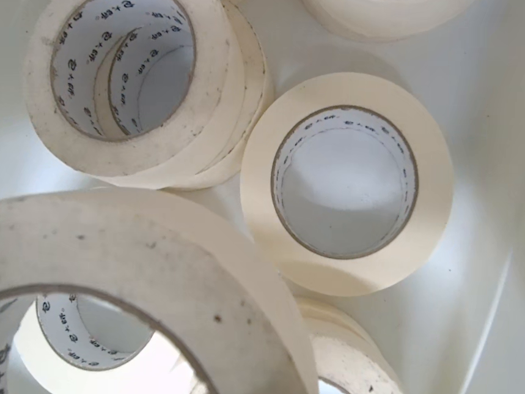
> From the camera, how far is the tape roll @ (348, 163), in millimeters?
263 mm
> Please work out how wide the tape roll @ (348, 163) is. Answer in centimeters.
11.4 cm
